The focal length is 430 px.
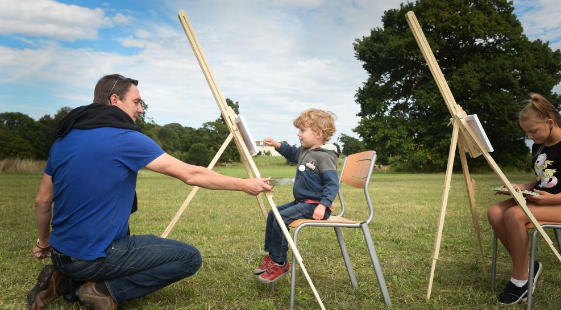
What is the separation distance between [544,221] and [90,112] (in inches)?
126

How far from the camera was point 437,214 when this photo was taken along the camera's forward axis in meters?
7.42

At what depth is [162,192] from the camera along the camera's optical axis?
12044mm

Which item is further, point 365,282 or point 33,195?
point 33,195

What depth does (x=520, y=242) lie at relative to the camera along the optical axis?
3.07m

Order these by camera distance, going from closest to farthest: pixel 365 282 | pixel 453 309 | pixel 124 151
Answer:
pixel 124 151
pixel 453 309
pixel 365 282

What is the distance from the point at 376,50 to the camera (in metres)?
24.3

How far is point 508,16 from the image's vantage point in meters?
24.5

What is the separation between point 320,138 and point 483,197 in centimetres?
828

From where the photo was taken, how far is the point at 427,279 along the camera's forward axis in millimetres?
3745

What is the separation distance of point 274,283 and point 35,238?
3.36 m

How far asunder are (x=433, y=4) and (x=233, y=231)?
22.5 metres

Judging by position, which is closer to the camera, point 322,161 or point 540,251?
point 322,161

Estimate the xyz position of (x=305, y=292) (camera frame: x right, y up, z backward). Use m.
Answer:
(0.19, -1.07, -3.37)

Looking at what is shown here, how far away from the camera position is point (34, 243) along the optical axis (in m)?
4.89

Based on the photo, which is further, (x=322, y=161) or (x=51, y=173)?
(x=322, y=161)

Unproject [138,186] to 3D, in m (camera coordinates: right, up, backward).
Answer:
(-4.72, -1.06, -14.61)

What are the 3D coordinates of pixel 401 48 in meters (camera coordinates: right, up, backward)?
(6.44, 5.67, -23.08)

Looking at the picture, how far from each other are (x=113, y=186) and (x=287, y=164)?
114 ft

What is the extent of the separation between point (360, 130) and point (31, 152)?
1633cm

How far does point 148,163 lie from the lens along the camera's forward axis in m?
2.54

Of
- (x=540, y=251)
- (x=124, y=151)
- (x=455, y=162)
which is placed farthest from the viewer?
(x=455, y=162)

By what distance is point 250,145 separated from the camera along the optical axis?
113 inches
